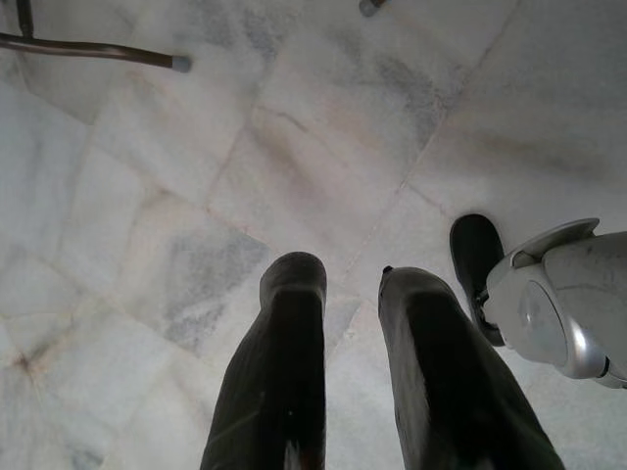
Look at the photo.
how far away is the tiled floor located at (195, 195) from the camera in this shot
In mm, please.

About 714 mm.

Depth-wise, pixel (554, 289) or pixel (265, 200): which comes first?

Pixel (554, 289).

Estimate how far from the lens pixel (357, 214) is. In mm, please.

About 647 mm.

Could you work out the distance between the tiled floor located at (195, 195) and pixel (554, 289)? In mm, please.

About 602 mm.

Camera distance of pixel (538, 261)? In mm, please.

About 292 mm.

depth of pixel (253, 164)
In mm, please.

About 682 mm.

Is pixel (187, 250) nearer the camera than pixel (534, 320), or is it the reverse?

Pixel (534, 320).

